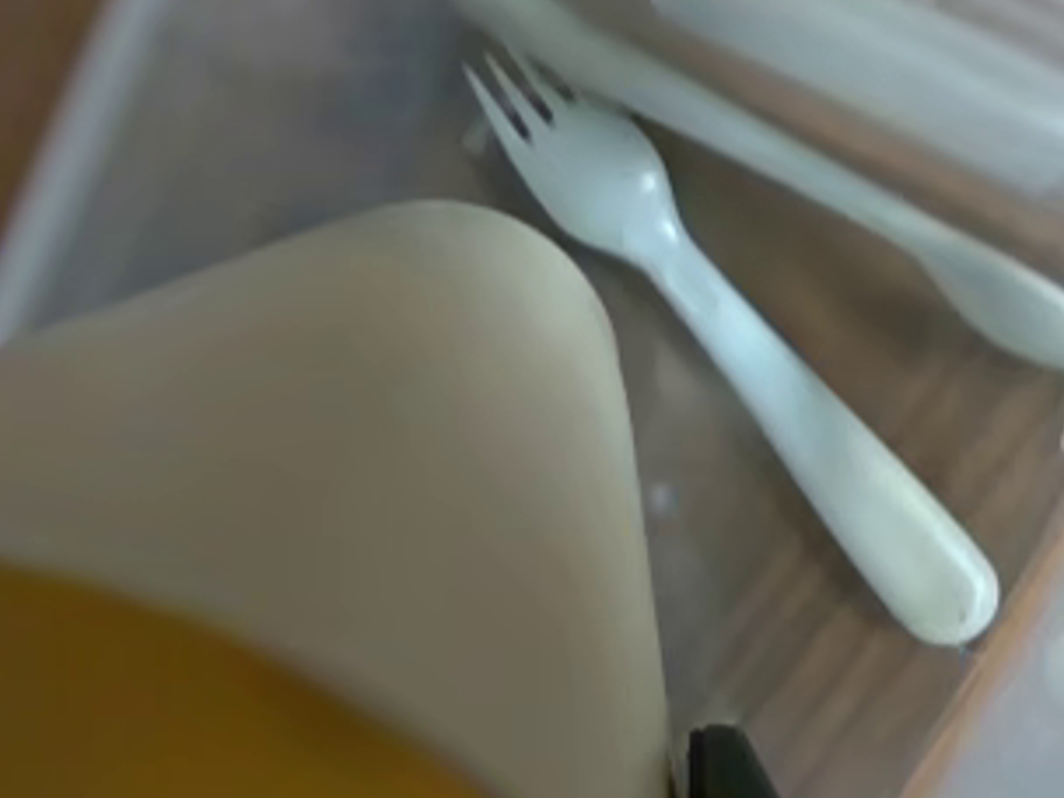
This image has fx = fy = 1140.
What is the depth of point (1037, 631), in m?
0.243
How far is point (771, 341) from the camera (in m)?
0.240
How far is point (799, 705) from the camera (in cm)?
25.2
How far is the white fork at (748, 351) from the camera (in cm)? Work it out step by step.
Real size ≈ 15.2 cm
Edges: (513, 77), (983, 624)
Size in pixels = sqrt((983 - 513)^2 + (624 - 77)^2) = 721 px
Depth = focal length * real size / size in pixels = 1140 * 15.2 / 721 = 24.0 cm
